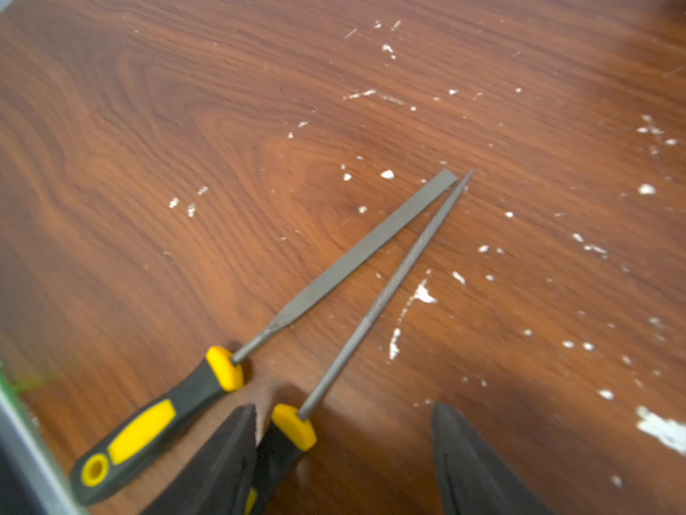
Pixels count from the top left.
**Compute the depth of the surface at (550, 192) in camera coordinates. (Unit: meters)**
Looks like 0.127 m.

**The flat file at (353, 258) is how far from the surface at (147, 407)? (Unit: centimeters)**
Roughly 9.1 cm.

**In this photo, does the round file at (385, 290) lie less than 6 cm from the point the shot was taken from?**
No

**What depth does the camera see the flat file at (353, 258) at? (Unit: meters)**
Roughly 0.122 m from the viewpoint.

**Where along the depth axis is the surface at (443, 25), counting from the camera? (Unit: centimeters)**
The camera is 16.9 cm from the surface at (443, 25).

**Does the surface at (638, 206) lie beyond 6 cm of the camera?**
Yes

